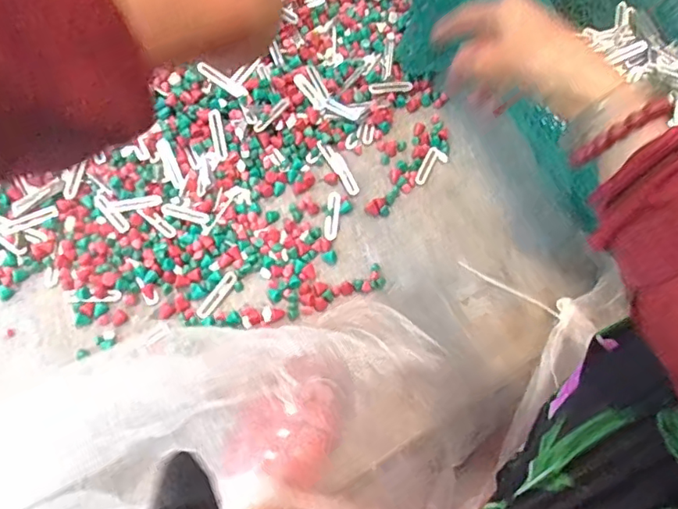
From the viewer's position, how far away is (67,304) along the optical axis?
586mm

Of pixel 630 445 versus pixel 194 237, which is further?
pixel 194 237

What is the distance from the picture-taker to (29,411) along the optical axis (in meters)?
0.543

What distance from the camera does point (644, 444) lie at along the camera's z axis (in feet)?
1.137

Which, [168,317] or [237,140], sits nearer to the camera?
[168,317]

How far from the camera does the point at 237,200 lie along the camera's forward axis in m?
0.644

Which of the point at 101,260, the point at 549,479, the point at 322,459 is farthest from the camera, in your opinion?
the point at 101,260

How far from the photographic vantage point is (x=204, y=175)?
64.4 cm

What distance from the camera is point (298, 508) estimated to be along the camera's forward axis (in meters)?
0.431

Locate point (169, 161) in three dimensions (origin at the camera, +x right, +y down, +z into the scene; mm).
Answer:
(-201, -110, 648)

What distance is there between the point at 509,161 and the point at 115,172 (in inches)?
18.20

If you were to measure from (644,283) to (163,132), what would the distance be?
53.3 cm

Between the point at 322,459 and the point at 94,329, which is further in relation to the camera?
the point at 94,329

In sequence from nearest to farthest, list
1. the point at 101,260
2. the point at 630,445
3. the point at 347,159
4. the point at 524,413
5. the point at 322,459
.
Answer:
the point at 630,445
the point at 322,459
the point at 524,413
the point at 101,260
the point at 347,159

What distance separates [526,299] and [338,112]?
0.317m

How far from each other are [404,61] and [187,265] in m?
0.381

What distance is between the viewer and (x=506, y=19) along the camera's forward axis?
0.345m

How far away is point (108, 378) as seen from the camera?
554 mm

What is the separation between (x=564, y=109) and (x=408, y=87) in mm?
407

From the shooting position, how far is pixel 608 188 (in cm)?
29.9

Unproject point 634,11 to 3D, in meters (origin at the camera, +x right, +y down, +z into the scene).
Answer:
(0.391, -0.322, 0.725)

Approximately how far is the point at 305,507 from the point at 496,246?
0.350 meters

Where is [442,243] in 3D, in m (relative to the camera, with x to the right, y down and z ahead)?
(0.117, -0.012, 0.621)
